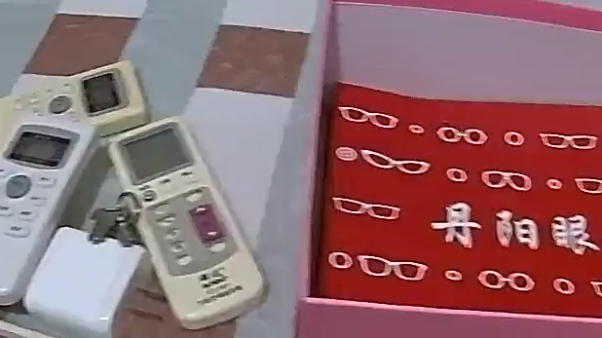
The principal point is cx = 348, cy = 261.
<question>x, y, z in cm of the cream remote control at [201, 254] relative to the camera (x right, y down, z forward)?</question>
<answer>(-7.7, -0.6, 38.1)</answer>
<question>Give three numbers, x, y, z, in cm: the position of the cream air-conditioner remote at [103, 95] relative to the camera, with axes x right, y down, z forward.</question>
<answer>(-15.7, -11.0, 44.4)</answer>
